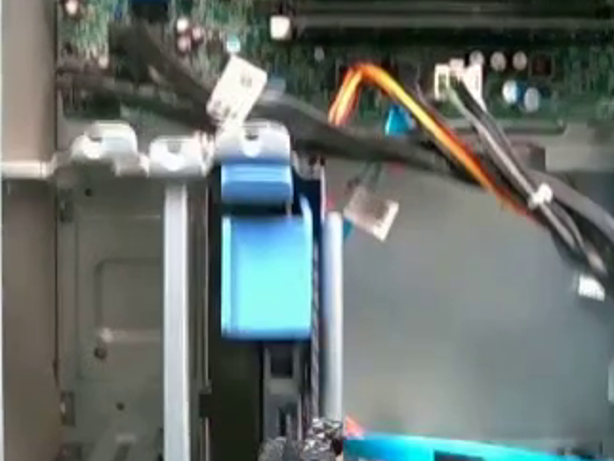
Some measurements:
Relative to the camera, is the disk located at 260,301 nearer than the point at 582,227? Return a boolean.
True

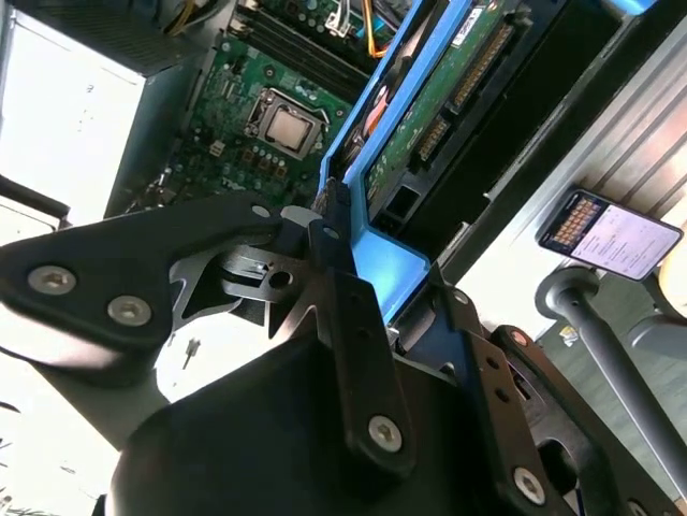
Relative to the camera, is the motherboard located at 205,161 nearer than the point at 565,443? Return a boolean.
False

